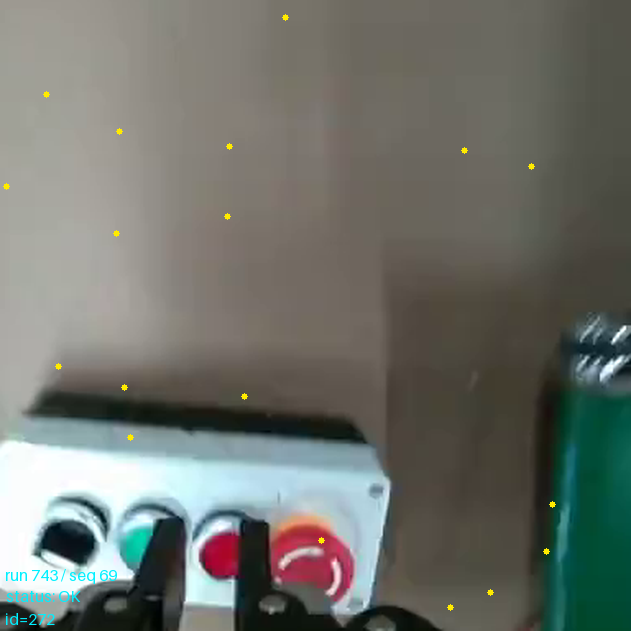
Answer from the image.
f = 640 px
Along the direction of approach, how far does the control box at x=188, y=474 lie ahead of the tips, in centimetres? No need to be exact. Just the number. 11
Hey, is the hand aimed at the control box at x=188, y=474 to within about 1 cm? No
